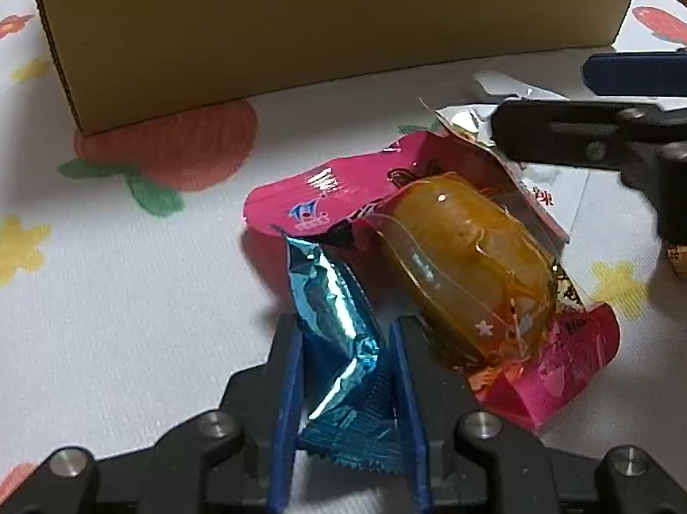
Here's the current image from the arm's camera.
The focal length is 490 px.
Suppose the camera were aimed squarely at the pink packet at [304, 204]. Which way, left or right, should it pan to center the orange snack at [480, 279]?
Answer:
Right
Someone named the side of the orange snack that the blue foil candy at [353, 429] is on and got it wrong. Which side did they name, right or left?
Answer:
Right
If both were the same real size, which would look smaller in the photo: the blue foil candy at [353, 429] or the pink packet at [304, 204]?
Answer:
The pink packet
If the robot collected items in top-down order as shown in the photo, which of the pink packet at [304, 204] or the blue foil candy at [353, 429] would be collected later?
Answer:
The blue foil candy
